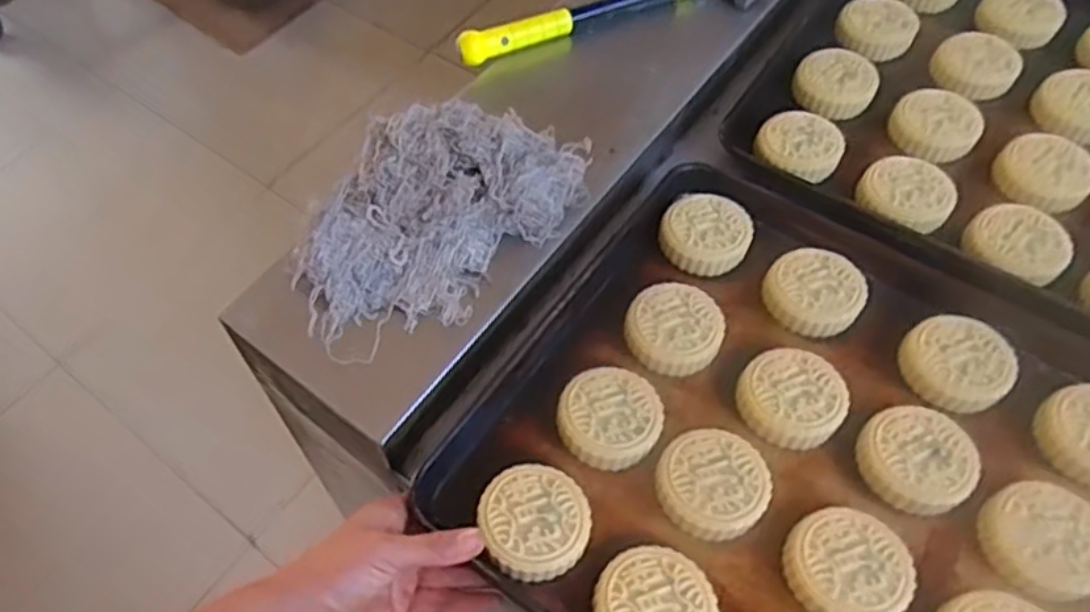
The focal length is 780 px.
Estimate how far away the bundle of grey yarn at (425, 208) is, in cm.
61.2
